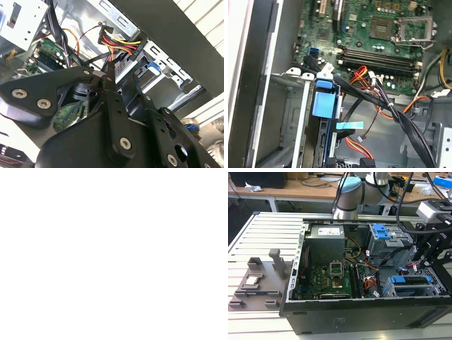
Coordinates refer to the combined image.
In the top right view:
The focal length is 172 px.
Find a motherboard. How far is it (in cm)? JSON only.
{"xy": [386, 20], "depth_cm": 32.9}
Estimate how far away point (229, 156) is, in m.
0.163
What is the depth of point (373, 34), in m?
0.328
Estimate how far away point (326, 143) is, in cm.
18.8
